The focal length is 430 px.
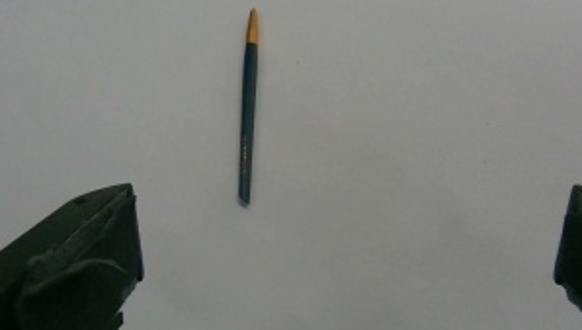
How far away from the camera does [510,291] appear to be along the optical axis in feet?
0.570

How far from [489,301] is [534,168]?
0.079 metres

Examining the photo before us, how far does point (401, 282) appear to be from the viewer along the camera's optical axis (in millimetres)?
177

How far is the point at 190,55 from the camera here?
0.264 metres

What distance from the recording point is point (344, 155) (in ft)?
0.713

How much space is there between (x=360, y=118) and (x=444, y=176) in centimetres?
5.5

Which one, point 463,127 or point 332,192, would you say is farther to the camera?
point 463,127

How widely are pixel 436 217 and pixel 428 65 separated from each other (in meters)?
0.106

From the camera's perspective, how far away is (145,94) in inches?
9.59

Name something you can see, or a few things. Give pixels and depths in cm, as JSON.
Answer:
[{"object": "pencil", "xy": [247, 112], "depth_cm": 23.1}]

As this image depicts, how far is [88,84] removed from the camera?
24.9 centimetres

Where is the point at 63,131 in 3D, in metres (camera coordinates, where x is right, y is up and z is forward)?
(-0.120, 0.017, 0.229)

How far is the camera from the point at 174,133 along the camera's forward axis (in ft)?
0.744

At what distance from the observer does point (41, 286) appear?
6.2 cm

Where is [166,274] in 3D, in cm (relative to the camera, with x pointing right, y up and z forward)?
(-5.2, -4.7, 18.1)

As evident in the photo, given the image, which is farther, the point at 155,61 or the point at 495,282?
the point at 155,61

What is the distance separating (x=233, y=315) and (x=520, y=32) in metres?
0.250

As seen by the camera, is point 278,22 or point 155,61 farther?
point 278,22
